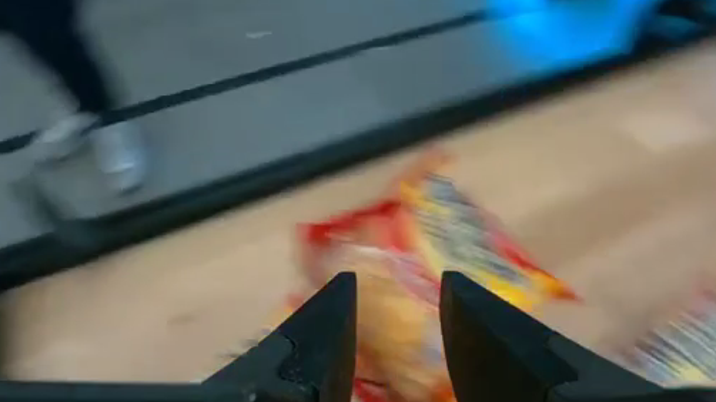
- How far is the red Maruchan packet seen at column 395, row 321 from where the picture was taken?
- About 259 millimeters.
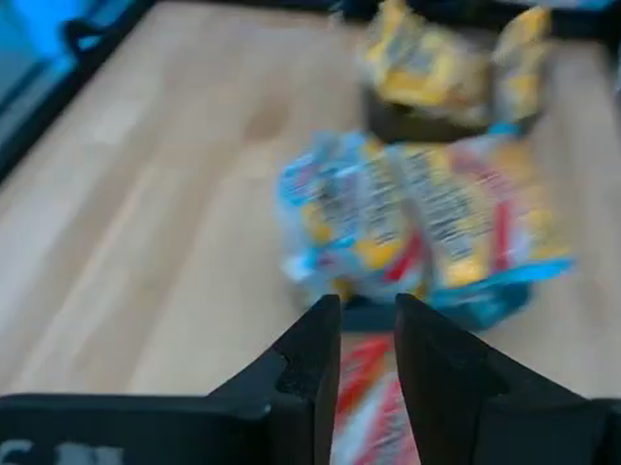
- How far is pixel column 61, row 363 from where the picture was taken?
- About 361 millimeters.
